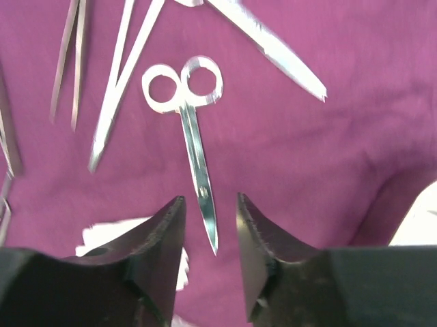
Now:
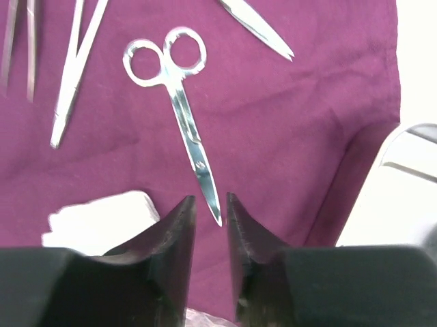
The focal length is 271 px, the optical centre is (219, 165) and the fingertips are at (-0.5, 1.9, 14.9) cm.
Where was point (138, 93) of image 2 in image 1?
[168, 125]
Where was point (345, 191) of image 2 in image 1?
[377, 234]
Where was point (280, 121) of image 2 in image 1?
[308, 159]
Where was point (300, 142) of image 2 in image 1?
[328, 181]
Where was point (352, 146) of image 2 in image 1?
[386, 190]
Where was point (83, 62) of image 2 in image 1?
[120, 93]
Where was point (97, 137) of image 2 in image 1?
[129, 164]
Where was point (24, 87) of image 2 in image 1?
[69, 117]
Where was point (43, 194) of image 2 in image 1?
[79, 211]
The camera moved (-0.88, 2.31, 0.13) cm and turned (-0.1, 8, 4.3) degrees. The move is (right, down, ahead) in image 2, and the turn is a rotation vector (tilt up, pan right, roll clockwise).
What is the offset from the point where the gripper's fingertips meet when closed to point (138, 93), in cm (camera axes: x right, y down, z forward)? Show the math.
Match in image 1: (168, 125)
Lens distortion: small
Without the rotation = (168, 125) rotated by (0.1, -8, -4.3) degrees = (124, 129)
Parallax in y = 129 - 93 = 36 px
Pixels from centre = 129 - 165 = -36 px
Depth = (focal length * move down - pixels from centre * move ahead) / parallax = (271 * 2.31 - (-36) * 0.13) / 36 = (626.01 - (-4.68)) / 36 = 630.69 / 36 = 17.5 cm
Right of the camera = (x - centre x) * depth / focal length = (138 - 219) * 17.5 / 271 = -5.2 cm
Down from the camera = (y - centre y) * depth / focal length = (93 - 165) * 17.5 / 271 = -4.6 cm
Offset = (right, down, depth) - fingertips = (-5.2, -4.6, 17.5) - (-0.5, 1.9, 14.9) = (-4.7, -6.5, 2.6) cm
Would the fingertips close on that exact spot? no
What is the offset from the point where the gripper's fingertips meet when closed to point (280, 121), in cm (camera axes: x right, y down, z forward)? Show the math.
Match in image 1: (308, 159)
Lens distortion: small
Without the rotation = (308, 159) rotated by (0.1, -8, -4.3) degrees = (267, 154)
Parallax in y = 154 - 121 = 33 px
Pixels from centre = 154 - 165 = -11 px
Depth = (focal length * move down - pixels from centre * move ahead) / parallax = (271 * 2.31 - (-11) * 0.13) / 33 = (626.01 - (-1.43)) / 33 = 627.44 / 33 = 19.0 cm
Right of the camera = (x - centre x) * depth / focal length = (280 - 219) * 19.0 / 271 = 4.3 cm
Down from the camera = (y - centre y) * depth / focal length = (121 - 165) * 19.0 / 271 = -3.1 cm
Offset = (right, down, depth) - fingertips = (4.3, -3.1, 19.0) - (-0.5, 1.9, 14.9) = (4.8, -5.0, 4.1) cm
Would the fingertips close on that exact spot? no
